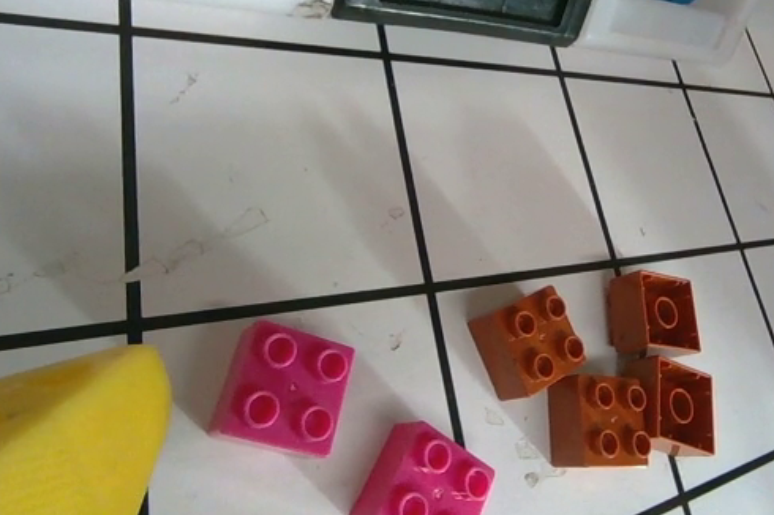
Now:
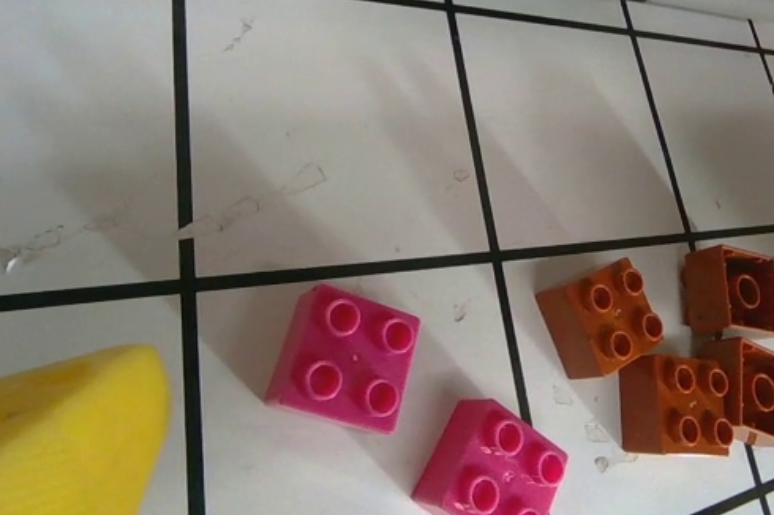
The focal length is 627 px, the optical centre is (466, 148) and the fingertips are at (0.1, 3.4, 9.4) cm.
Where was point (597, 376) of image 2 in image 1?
[524, 397]
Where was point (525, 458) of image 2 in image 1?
[453, 475]
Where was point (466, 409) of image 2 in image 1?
[400, 432]
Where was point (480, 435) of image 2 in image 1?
[412, 455]
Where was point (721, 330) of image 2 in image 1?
[644, 349]
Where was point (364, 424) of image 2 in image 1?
[301, 449]
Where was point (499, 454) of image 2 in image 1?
[429, 472]
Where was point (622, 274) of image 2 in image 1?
[545, 300]
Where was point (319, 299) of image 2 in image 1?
[259, 334]
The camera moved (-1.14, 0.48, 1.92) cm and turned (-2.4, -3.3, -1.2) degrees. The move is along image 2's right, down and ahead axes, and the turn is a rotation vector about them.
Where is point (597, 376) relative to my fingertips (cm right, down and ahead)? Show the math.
Match in image 1: (524, 397)
Lens distortion: small
With the camera's turn undone = (524, 397) rotated by (2.4, 3.3, 1.2) degrees = (555, 370)
Disparity in x = 555 − 597 = -42 px
Pixels from centre = 555 − 466 = 89 px
Depth = (focal length × move right − pixels from centre × move ahead) ÷ disparity = (627 × (-1.14) − 89 × 1.92) ÷ (-42) = (-714.78 − 170.88) ÷ (-42) = -885.66 ÷ (-42) = 21.1 cm
Right of the camera = (x − centre x) × depth ÷ focal length = (597 − 466) × 21.1 ÷ 627 = 4.4 cm
Down from the camera = (y − centre y) × depth ÷ focal length = (376 − 148) × 21.1 ÷ 627 = 7.7 cm
From the fingertips = (right, down, depth) − fingertips = (4.4, 7.7, 21.1) − (0.1, 3.4, 9.4) = (4.3, 4.3, 11.7) cm
Between the fingers? no
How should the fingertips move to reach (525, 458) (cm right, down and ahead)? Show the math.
Match in image 1: (453, 475)
Lens distortion: small
With the camera's turn undone = (453, 475) rotated by (2.4, 3.3, 1.2) degrees = (483, 442)
Disparity in x = 483 − 525 = -42 px
Pixels from centre = 483 − 466 = 17 px
Depth = (focal length × move right − pixels from centre × move ahead) ÷ disparity = (627 × (-1.14) − 17 × 1.92) ÷ (-42) = (-714.78 − 32.64) ÷ (-42) = -747.42 ÷ (-42) = 17.8 cm
Right of the camera = (x − centre x) × depth ÷ focal length = (525 − 466) × 17.8 ÷ 627 = 1.7 cm
Down from the camera = (y − centre y) × depth ÷ focal length = (458 − 148) × 17.8 ÷ 627 = 8.8 cm
From the fingertips = (right, down, depth) − fingertips = (1.7, 8.8, 17.8) − (0.1, 3.4, 9.4) = (1.6, 5.4, 8.4) cm
Between the fingers? no
